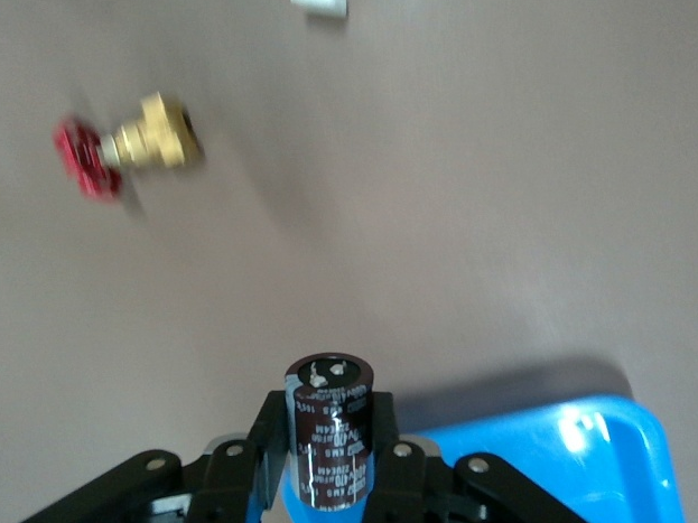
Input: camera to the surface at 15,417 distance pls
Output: It's about 0.380 meters away.
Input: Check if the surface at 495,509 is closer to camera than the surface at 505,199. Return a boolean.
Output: true
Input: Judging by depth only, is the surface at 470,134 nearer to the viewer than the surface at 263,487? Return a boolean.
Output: false
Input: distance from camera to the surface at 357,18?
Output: The depth is 0.253 meters.
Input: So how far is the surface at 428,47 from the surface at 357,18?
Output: roughly 0.045 meters
